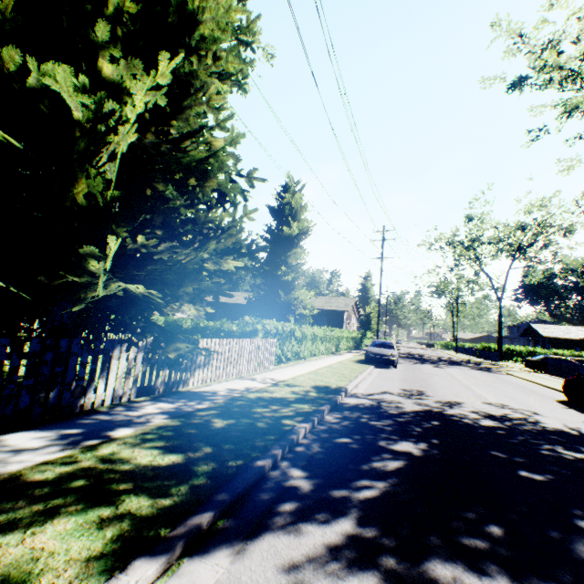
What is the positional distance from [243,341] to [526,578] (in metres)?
8.47

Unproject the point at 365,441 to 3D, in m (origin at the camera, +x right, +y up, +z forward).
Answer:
(1.28, -2.60, 5.09)

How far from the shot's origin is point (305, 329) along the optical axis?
55.5 ft

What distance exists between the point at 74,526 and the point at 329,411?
208 inches

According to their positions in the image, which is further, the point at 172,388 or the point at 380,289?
the point at 380,289

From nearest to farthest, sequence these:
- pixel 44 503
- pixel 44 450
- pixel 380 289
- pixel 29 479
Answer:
1. pixel 44 503
2. pixel 29 479
3. pixel 44 450
4. pixel 380 289

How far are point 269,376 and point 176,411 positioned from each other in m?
5.02

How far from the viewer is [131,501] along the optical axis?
106 inches

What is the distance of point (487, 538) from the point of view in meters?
2.79

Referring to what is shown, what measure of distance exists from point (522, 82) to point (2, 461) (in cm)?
2434

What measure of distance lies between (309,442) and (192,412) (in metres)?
2.22

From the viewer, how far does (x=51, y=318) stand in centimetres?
537

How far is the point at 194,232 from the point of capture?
5793 mm

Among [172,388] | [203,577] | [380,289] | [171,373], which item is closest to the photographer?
[203,577]

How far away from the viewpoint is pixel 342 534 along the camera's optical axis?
268cm

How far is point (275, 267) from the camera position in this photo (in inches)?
1361

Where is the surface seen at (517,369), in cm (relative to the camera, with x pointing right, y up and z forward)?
(2169, -741, 2805)

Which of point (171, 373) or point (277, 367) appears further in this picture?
point (277, 367)

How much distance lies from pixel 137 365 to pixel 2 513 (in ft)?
12.4

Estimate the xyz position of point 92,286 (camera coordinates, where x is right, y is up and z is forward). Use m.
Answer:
(-2.92, 0.09, 4.27)

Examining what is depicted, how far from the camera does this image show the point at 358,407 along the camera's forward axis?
24.4ft

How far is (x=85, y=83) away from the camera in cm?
379

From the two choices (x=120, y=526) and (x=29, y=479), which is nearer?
(x=120, y=526)
